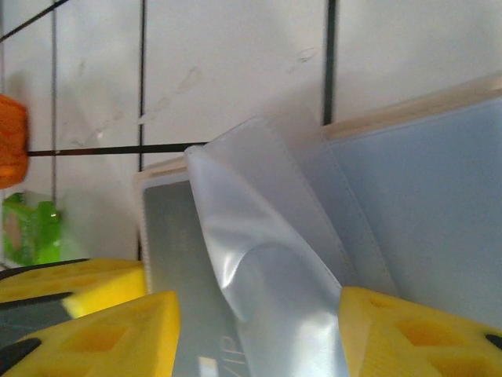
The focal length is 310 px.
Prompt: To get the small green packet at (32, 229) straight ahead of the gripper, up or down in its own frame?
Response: Down

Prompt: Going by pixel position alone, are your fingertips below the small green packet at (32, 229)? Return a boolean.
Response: True

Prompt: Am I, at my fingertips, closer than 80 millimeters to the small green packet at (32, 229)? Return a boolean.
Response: False

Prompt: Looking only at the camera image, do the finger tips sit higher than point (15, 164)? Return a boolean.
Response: False

